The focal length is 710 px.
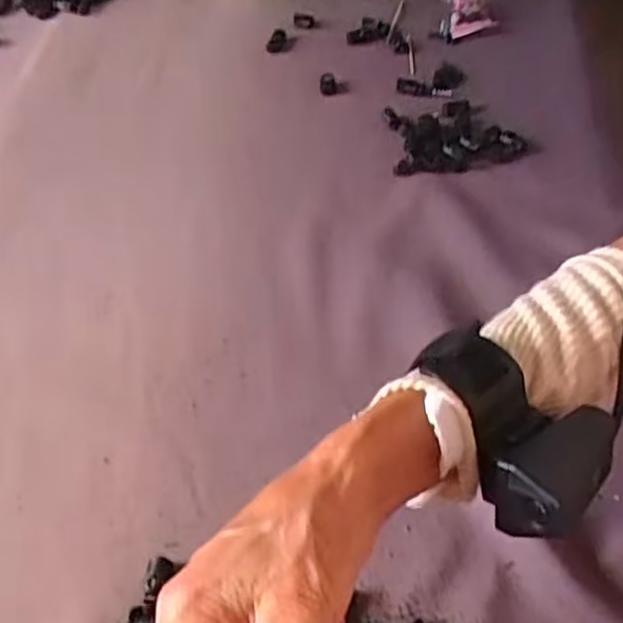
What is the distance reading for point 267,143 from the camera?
2.078 ft

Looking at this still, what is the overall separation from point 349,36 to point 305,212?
0.655 feet

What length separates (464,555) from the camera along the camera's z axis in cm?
38.3

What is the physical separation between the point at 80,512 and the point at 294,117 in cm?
39.1

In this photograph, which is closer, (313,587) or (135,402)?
(313,587)

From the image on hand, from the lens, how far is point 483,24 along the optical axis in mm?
699

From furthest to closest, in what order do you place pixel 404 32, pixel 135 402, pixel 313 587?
1. pixel 404 32
2. pixel 135 402
3. pixel 313 587

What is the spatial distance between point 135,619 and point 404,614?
141 millimetres

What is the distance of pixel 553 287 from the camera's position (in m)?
0.348

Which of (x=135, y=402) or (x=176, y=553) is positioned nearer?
(x=176, y=553)

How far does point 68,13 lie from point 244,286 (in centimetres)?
41.4

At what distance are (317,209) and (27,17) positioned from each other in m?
0.404

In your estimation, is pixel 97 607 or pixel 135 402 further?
pixel 135 402

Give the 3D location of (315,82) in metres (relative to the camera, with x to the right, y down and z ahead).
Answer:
(0.004, -0.209, 0.662)

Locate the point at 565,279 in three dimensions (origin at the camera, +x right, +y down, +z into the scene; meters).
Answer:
(0.126, -0.015, 0.350)

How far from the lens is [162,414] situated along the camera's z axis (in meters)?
0.447

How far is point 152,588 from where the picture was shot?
37.3 centimetres

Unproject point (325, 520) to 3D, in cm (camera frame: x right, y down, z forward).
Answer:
(0.5, 7.3, 24.3)

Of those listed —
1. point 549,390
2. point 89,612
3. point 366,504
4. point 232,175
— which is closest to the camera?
point 366,504

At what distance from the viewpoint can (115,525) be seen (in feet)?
1.318

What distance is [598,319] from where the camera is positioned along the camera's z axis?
33.1cm

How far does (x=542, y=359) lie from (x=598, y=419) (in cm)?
3.6

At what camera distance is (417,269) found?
0.515m
